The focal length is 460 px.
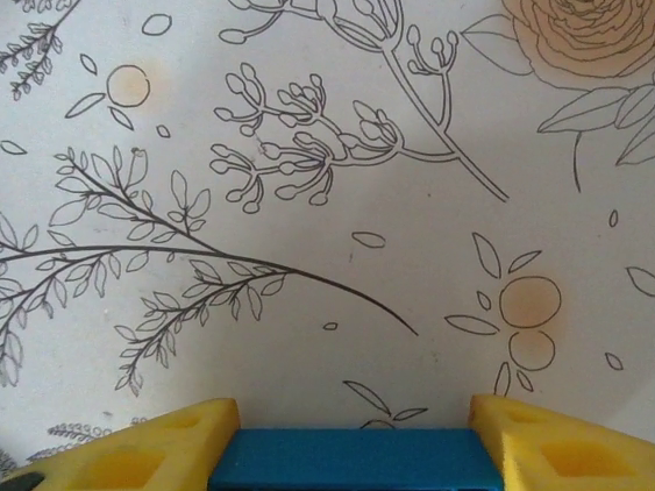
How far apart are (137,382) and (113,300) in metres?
0.018

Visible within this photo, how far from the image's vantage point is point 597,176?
89 millimetres

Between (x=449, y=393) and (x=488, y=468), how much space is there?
0.018 m

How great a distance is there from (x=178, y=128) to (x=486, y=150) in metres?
0.063

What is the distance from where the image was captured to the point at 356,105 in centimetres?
9.2

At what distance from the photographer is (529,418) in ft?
0.255

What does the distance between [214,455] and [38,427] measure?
48mm

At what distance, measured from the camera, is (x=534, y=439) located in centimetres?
6.9

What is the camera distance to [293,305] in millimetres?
95

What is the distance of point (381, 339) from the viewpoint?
0.094 metres

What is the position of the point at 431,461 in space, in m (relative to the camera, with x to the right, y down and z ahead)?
(0.019, 0.039, 0.080)

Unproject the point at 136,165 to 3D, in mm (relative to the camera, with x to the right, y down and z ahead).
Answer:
(-40, -17, 96)

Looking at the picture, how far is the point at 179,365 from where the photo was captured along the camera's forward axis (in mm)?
97

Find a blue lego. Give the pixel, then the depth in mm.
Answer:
(356, 464), 80 mm

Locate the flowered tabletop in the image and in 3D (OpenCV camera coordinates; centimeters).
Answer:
[344, 144], at (0.4, -2.0, 9.3)

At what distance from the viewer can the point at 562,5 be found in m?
0.088
